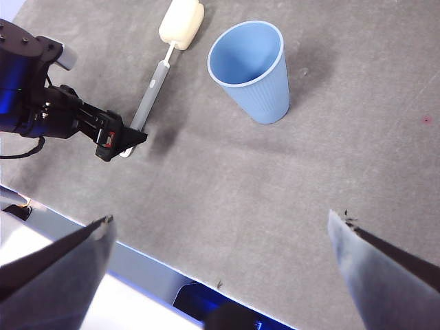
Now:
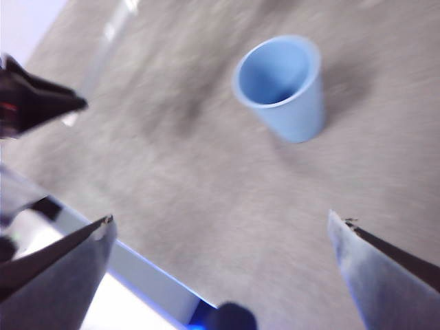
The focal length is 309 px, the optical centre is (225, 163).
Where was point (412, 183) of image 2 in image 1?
[370, 152]
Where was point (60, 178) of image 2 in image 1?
[31, 174]
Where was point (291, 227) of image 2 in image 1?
[265, 201]
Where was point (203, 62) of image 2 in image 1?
[173, 52]
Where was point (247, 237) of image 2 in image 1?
[224, 214]
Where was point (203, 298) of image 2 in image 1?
[185, 273]
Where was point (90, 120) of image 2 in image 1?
hidden
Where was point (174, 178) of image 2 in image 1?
[150, 165]
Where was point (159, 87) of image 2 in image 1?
[130, 78]
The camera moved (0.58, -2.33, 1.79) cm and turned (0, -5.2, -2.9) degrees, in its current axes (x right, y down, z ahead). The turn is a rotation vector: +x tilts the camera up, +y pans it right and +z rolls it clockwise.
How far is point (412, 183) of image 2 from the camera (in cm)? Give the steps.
Same point in image 1: (370, 152)
Lens distortion: small
Corrected for the turn = (370, 152) rotated by (0, 5.2, 2.9) degrees = (406, 160)
Disparity in y = 160 - 183 = -23 px
Pixels from centre = 160 - 163 = -3 px
Depth = (focal length * move down - pixels from centre * move ahead) / disparity = (309 * (-2.33) - (-3) * 1.79) / (-23) = (-719.97 - (-5.37)) / (-23) = -714.6 / (-23) = 31.1 cm
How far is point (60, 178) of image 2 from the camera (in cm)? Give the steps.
Same point in image 1: (31, 174)
Lens distortion: small
Corrected for the turn = (31, 174) rotated by (0, 5.2, 2.9) degrees = (68, 165)
Disparity in y = 165 - 178 = -13 px
Pixels from centre = 165 - 163 = 2 px
Depth = (focal length * move down - pixels from centre * move ahead) / disparity = (309 * (-2.33) - 2 * 1.79) / (-13) = (-719.97 - 3.58) / (-13) = -723.55 / (-13) = 55.7 cm
